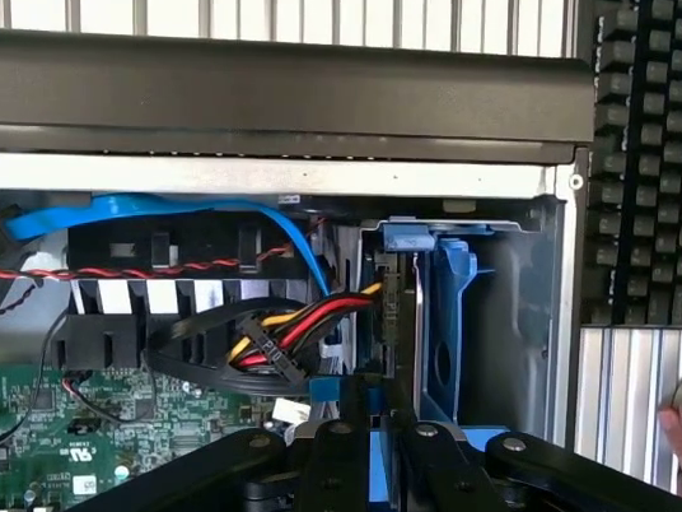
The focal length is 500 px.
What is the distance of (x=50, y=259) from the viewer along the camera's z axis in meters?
0.21

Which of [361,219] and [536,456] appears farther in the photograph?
[361,219]

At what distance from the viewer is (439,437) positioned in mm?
106

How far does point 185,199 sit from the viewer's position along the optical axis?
0.16m

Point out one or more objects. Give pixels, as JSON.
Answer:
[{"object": "blue-framed disk", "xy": [382, 471]}]

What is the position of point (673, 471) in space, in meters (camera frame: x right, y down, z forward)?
(0.250, 0.162, 0.376)

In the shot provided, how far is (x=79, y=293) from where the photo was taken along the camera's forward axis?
21.5 cm

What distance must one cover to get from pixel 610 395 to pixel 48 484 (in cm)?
38.1

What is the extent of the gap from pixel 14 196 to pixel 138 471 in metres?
0.21

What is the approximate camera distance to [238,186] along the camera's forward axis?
0.15m

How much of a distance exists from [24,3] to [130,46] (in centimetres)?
21.2

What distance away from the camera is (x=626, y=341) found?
1.190 ft

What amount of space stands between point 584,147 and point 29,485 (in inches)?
13.59

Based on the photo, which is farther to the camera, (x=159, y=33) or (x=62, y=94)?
(x=159, y=33)

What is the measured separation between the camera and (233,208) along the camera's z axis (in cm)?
20.2

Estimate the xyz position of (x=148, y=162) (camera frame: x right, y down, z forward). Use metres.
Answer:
(-0.057, -0.028, 0.147)

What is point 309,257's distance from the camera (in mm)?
215

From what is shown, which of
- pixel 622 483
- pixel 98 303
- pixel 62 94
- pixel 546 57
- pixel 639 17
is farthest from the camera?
pixel 639 17
